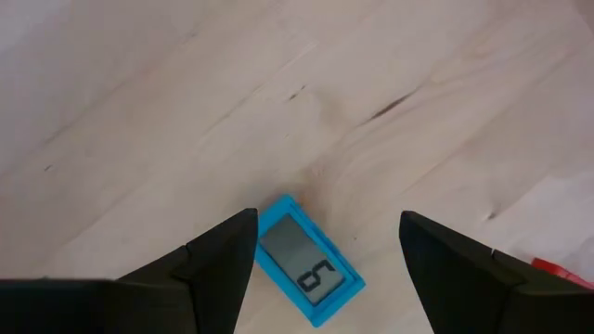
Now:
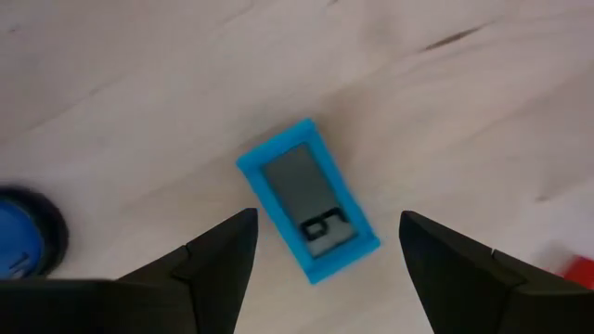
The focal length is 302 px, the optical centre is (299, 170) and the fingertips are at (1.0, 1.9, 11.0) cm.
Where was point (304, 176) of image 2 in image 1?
[293, 240]
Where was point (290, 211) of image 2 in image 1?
[287, 271]
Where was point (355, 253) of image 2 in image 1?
[346, 295]
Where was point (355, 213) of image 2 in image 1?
[340, 262]
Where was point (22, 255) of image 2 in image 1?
out of view
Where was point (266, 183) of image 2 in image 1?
[264, 251]
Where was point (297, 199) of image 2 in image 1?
[291, 260]
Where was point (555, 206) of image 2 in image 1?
[504, 221]
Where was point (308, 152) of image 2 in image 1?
[292, 220]
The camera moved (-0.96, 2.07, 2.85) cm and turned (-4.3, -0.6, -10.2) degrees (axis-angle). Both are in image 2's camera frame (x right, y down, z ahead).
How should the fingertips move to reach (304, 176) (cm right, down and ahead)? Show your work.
In image 1: (293, 240)
Lens distortion: small
Corrected for the turn = (293, 240) rotated by (4.3, 0.6, 10.2) degrees = (286, 215)
Shift in y = 215 − 176 = 39 px
Pixels from centre = 215 − 170 = 45 px
Depth = (focal length × move down − pixels from centre × move ahead) / shift = (302 × 2.07 − 45 × 2.85) / 39 = (625.14 − 128.25) / 39 = 496.89 / 39 = 12.7 cm
Right of the camera = (x − centre x) × depth / focal length = (304 − 299) × 12.7 / 302 = 0.2 cm
Down from the camera = (y − centre y) × depth / focal length = (176 − 170) × 12.7 / 302 = 0.3 cm
Offset = (right, down, depth) − fingertips = (0.2, 0.3, 12.7) − (1.0, 1.9, 11.0) = (-0.8, -1.6, 1.7) cm
Would closing now pinch that exact spot? no
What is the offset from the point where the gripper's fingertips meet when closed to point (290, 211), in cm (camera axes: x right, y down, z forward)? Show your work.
In image 1: (287, 271)
Lens distortion: small
Corrected for the turn = (287, 271) rotated by (4.3, 0.6, 10.2) degrees = (275, 243)
Shift in y = 243 − 211 = 32 px
Pixels from centre = 243 − 170 = 73 px
Depth = (focal length × move down − pixels from centre × move ahead) / shift = (302 × 2.07 − 73 × 2.85) / 32 = (625.14 − 208.05) / 32 = 417.09 / 32 = 13.0 cm
Right of the camera = (x − centre x) × depth / focal length = (290 − 299) × 13.0 / 302 = -0.4 cm
Down from the camera = (y − centre y) × depth / focal length = (211 − 170) × 13.0 / 302 = 1.8 cm
Offset = (right, down, depth) − fingertips = (-0.4, 1.8, 13.0) − (1.0, 1.9, 11.0) = (-1.4, -0.1, 2.0) cm
Would closing now pinch that exact spot? no
